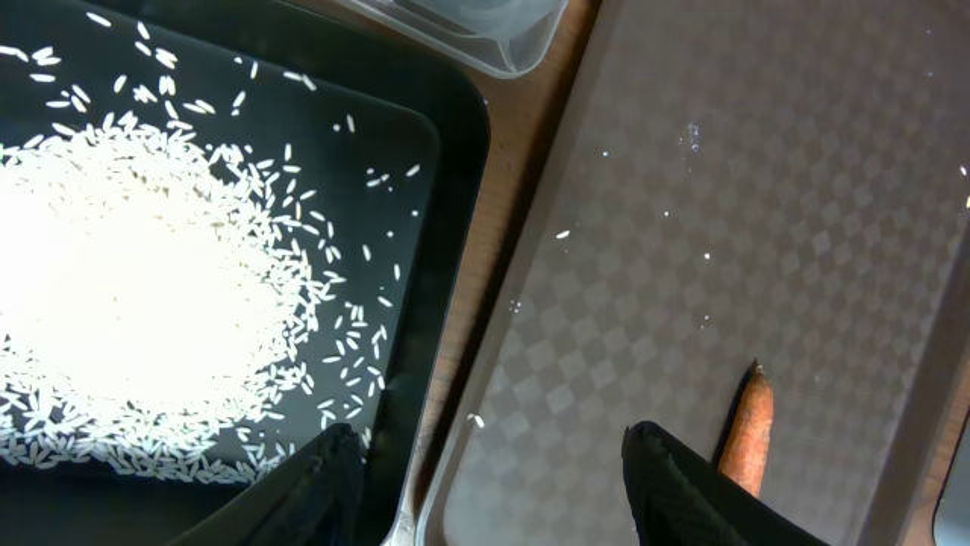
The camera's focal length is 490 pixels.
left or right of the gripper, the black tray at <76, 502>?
left
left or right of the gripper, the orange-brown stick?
right
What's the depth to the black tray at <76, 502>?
17.6 cm
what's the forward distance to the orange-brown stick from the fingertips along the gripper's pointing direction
11.2 cm
